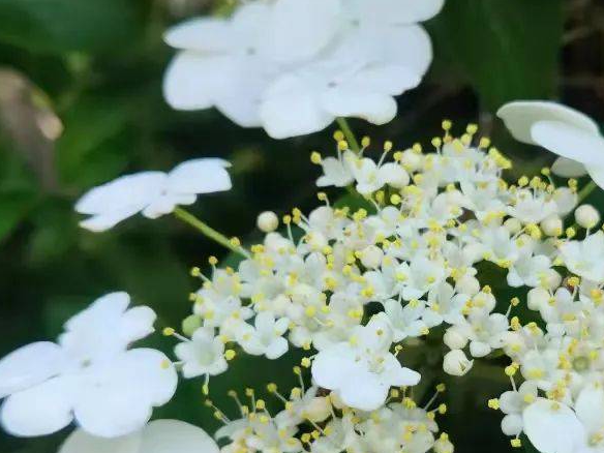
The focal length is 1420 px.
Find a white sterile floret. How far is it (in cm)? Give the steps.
Position in the image: (309, 54)
Endpoints: (163, 86), (442, 6)
Span in the image = √((442 − 163)² + (86 − 6)²) = 290 px
True span ≈ 3.7 cm
Depth = focal length × true span / span in the image = 1420 × 3.7 / 290 = 18.1 cm
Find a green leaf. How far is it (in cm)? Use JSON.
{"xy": [494, 3], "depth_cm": 19.5}
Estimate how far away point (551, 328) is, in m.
0.148
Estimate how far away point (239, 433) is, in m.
0.150
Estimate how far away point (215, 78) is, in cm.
18.5
